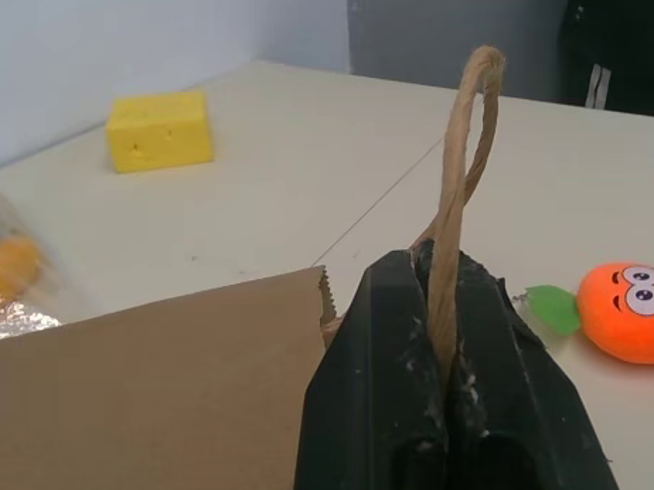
Q: Estimate how far from the lens the spot at column 181, row 156 is. In inches, please. Tell me briefly.
A: Looks like 22.4 inches.
Q: Depth order question: does the spot at column 346, row 19 come after the spot at column 603, row 279 going away from the camera? True or false?
A: true
Q: The spot at column 7, row 258 is how far from the camera, in inches? Tell me briefly.
A: Approximately 15.6 inches.
Q: From where this photo was taken, how far away is the spot at column 401, row 305, in inches? Tell me briefly.
A: I'd estimate 2.7 inches.
Q: How far is it from the spot at column 77, row 258 over to the spot at column 401, row 305, in inches? Tell me briefly.
A: Approximately 16.7 inches.
Q: Can you tell me whether the spot at column 77, row 258 or the spot at column 152, row 147 is closer to the camera? Tell me briefly.
A: The spot at column 77, row 258 is in front.
Q: Q: distance between the spot at column 181, row 156 and the spot at column 7, row 258, in inches? Tell me briefly.
A: About 8.3 inches apart.
